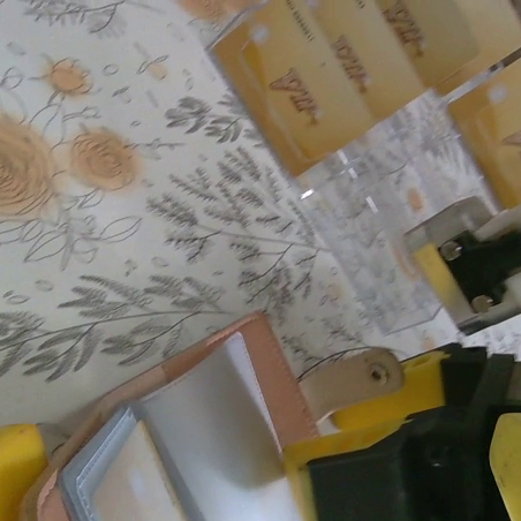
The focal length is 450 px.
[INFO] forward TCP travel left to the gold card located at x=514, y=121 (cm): 20.3
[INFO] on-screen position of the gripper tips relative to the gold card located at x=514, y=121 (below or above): below
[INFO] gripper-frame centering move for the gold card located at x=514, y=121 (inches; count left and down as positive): [-5.7, -1.6]
